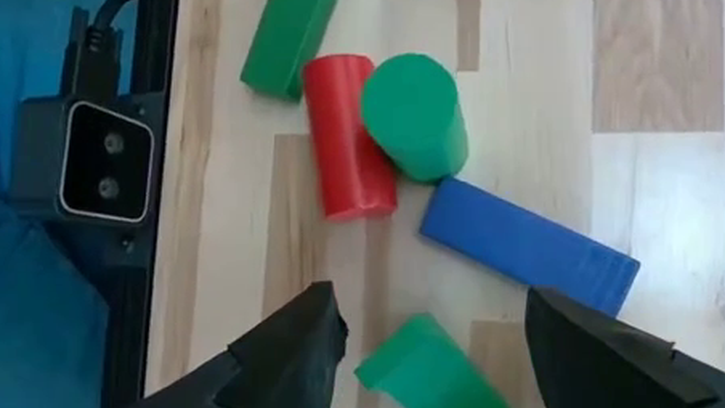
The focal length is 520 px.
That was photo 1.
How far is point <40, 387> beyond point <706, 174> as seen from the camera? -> 33.6 cm.
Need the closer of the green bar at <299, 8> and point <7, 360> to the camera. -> The green bar at <299, 8>.
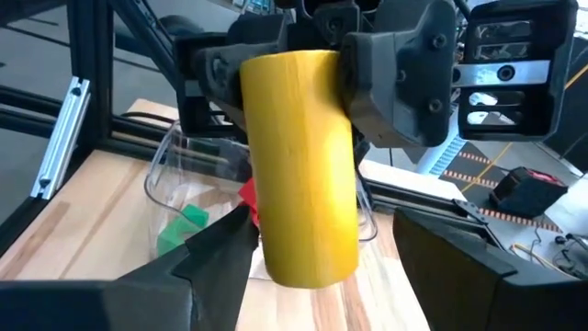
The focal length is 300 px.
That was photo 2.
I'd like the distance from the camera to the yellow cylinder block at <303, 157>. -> 7.8 cm.
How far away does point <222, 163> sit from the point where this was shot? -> 47.0 cm.
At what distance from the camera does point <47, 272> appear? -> 28.5 cm.
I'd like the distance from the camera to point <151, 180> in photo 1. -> 23.6 cm.
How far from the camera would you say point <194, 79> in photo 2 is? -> 17.0 cm.
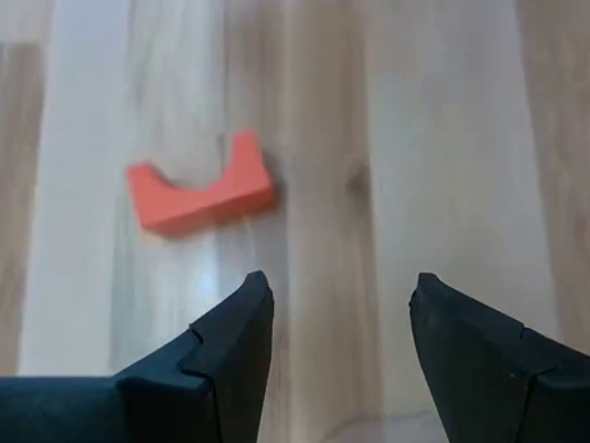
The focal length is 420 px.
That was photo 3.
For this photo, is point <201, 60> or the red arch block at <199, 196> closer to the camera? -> The red arch block at <199, 196>.
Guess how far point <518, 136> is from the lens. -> 21.5 cm.
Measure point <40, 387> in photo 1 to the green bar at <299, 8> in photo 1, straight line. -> 49.1 cm.
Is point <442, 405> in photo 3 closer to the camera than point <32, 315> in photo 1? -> Yes.
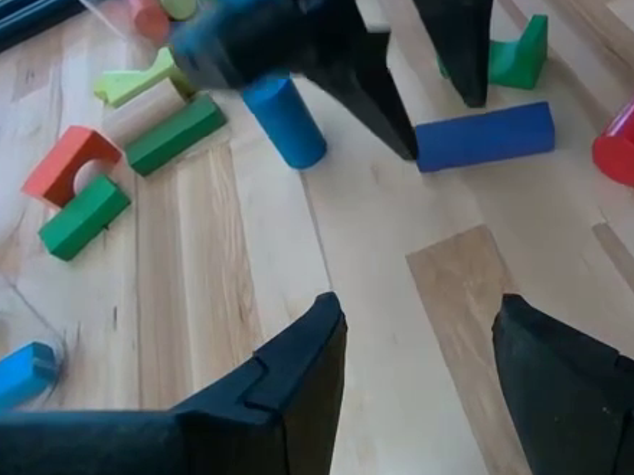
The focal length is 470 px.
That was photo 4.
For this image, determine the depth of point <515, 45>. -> 26.5 cm.
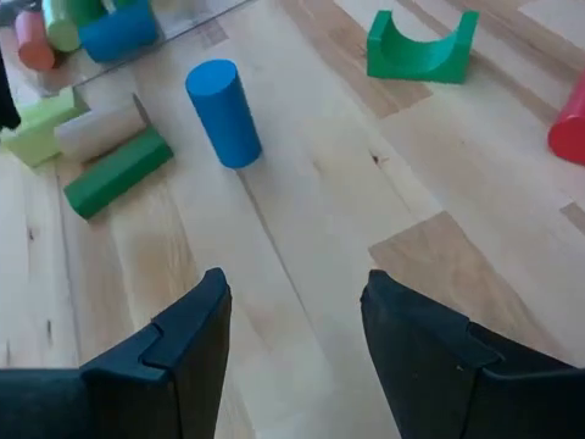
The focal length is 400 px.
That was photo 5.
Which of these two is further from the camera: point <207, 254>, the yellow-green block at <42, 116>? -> The yellow-green block at <42, 116>.
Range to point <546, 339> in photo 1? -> 9.1 cm.
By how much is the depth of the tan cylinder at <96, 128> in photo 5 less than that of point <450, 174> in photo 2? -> 237.7 cm.
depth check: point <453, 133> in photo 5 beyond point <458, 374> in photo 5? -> Yes.
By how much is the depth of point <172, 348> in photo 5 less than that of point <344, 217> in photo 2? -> 2.2 cm.
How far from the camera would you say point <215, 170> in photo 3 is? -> 21.5 cm.
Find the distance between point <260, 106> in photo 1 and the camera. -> 23.4 cm.
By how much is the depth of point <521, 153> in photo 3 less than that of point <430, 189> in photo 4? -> 4.5 cm.
